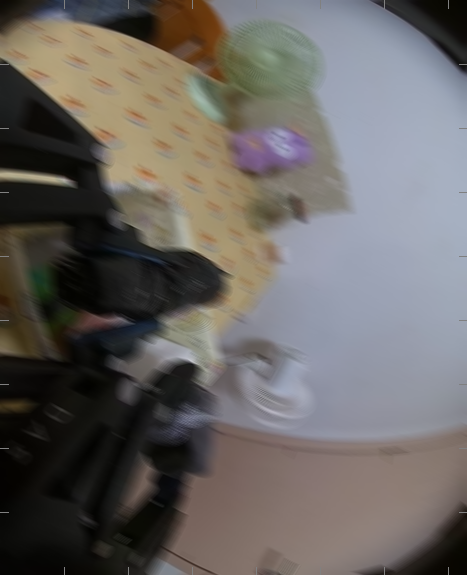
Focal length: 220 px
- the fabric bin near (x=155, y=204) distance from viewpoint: 19.5cm
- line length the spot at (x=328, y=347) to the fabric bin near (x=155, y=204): 76.5cm
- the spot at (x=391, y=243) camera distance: 49.1cm
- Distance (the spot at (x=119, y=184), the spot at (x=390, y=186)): 67.6cm
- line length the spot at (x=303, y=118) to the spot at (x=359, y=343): 76.3cm
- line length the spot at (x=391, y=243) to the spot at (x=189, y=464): 70.9cm
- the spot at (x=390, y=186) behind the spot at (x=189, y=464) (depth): 34.4cm
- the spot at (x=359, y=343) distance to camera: 65.1cm
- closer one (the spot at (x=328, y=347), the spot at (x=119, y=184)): the spot at (x=119, y=184)
